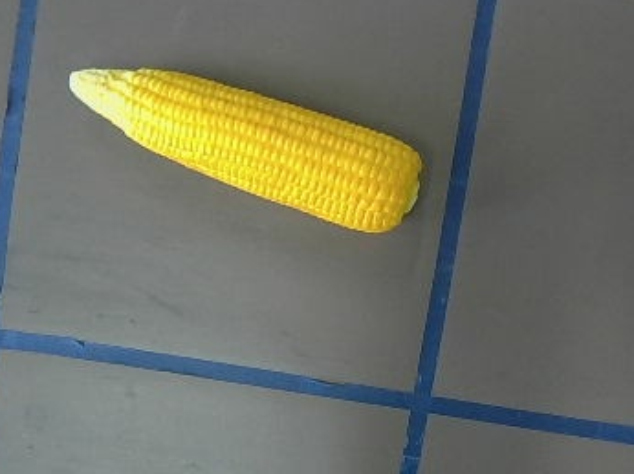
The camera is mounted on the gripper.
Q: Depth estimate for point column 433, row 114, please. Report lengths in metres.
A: 0.460 metres
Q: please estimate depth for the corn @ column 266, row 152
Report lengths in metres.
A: 0.415 metres
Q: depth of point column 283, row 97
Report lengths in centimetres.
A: 46.2 centimetres
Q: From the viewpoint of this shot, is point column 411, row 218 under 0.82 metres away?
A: Yes
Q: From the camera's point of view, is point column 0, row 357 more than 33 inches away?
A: No
